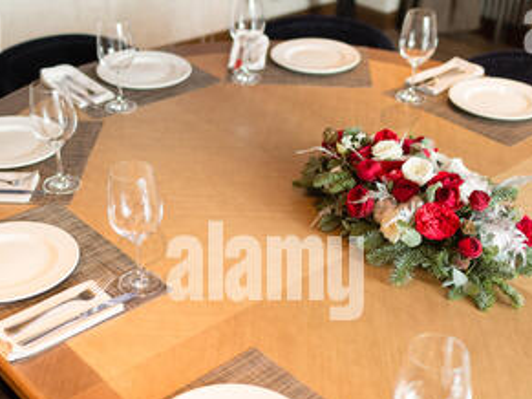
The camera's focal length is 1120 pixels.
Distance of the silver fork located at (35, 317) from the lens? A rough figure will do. 174cm.
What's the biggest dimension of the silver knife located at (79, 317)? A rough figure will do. 20cm.
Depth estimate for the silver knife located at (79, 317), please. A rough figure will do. 175cm.
